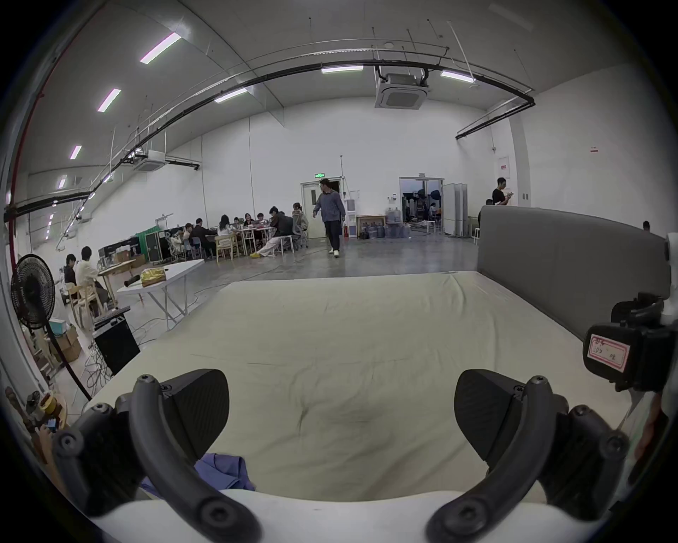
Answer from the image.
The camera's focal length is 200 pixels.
Depth of point (244, 420) from the viewer? 39.9 centimeters
Let me check the distance from point (244, 420) to point (361, 151). 744.1 centimeters
Which is farther from the spot the photo was taken from, point (417, 396) or point (361, 151)? Point (361, 151)
I need to know which is nearer the camera, point (287, 103) or point (386, 357). Point (386, 357)
Need to know the nearer one: point (402, 437) or point (310, 422). Point (402, 437)
